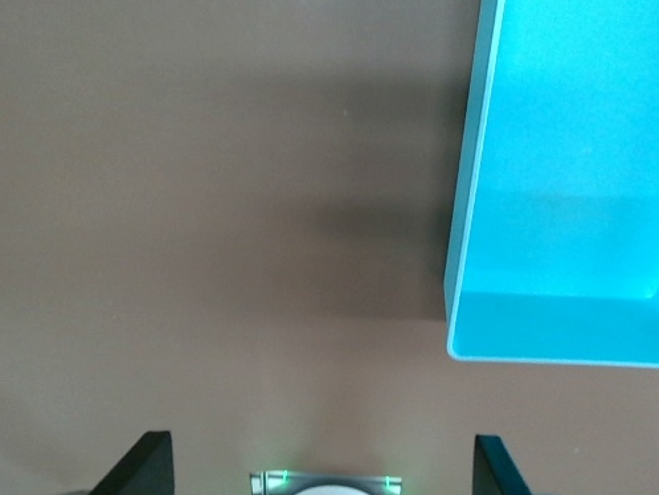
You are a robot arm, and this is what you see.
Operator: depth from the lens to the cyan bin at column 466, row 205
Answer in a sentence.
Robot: It's 382mm away.
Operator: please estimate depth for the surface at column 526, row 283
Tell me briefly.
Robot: Approximately 508mm.
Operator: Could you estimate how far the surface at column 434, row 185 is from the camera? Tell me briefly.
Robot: Close to 471mm.
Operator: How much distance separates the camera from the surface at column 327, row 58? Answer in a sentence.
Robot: I'd say 430mm.
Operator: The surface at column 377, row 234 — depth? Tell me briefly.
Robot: Approximately 498mm.
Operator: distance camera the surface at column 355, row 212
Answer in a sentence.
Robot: It's about 489mm away.
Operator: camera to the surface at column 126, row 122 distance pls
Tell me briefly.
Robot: Roughly 466mm.
